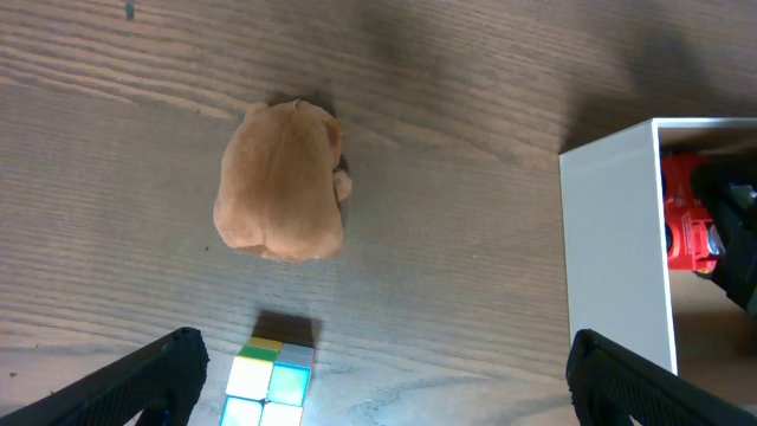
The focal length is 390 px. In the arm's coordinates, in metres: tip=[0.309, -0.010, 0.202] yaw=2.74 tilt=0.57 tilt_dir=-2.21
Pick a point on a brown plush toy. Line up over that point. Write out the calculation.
Brown plush toy: at (277, 218)
Where the gripper would land: (341, 282)
Gap right in the image ≈ -0.042 m
Gap up in the image ≈ 0.043 m
Image right, in the arm's axes = (cos(yaw), sin(yaw)) = (cos(2.74), sin(2.74)) = (-0.920, 0.391)
Image up, in the arm's axes = (-sin(yaw), cos(yaw)) = (-0.391, -0.920)
Move = gap right · image right + gap up · image up = -0.042 · (-0.920, 0.391) + 0.043 · (-0.391, -0.920) = (0.022, -0.056) m
Goal = tip + move = (0.309, -0.010) + (0.022, -0.056) = (0.331, -0.066) m
Length of the move = √(0.022² + (-0.056)²) = 0.060 m
Already lined up (within 0.02 m)? 0.060 ≥ 0.02, so no
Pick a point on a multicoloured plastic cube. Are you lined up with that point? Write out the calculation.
Multicoloured plastic cube: at (269, 379)
Where the gripper would land: (341, 282)
Gap right in the image ≈ -0.049 m
Gap up in the image ≈ -0.060 m
Image right, in the arm's axes = (cos(yaw), sin(yaw)) = (cos(2.74), sin(2.74)) = (-0.920, 0.391)
Image up, in the arm's axes = (-sin(yaw), cos(yaw)) = (-0.391, -0.920)
Move = gap right · image right + gap up · image up = -0.049 · (-0.920, 0.391) + (-0.060) · (-0.391, -0.920) = (0.069, 0.036) m
Goal = tip + move = (0.309, -0.010) + (0.069, 0.036) = (0.378, 0.026) m
Length of the move = √(0.069² + 0.036²) = 0.078 m
Lined up (within 0.02 m)? 0.078 ≥ 0.02, so no
